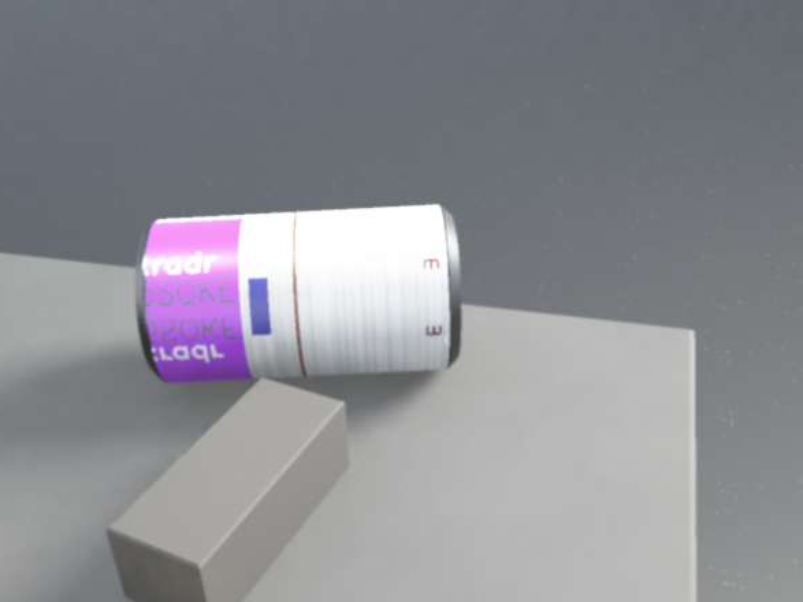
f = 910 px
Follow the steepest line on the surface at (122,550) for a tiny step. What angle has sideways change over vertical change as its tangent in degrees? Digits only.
0
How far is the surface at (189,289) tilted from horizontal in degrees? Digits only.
52
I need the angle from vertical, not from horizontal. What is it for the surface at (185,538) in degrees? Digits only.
90
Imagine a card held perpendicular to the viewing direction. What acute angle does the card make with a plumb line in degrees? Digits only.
32
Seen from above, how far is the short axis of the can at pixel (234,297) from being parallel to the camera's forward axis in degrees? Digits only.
3
